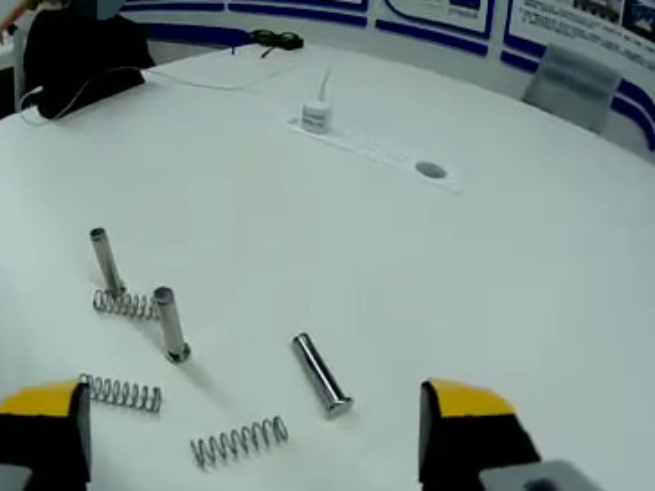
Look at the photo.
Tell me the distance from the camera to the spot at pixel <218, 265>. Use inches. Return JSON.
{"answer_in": 11.5}

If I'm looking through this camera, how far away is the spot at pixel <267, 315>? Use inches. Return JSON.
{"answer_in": 10.3}

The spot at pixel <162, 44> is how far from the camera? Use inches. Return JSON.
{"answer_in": 120.7}

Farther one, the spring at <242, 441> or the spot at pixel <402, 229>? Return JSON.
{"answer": "spot at pixel <402, 229>"}

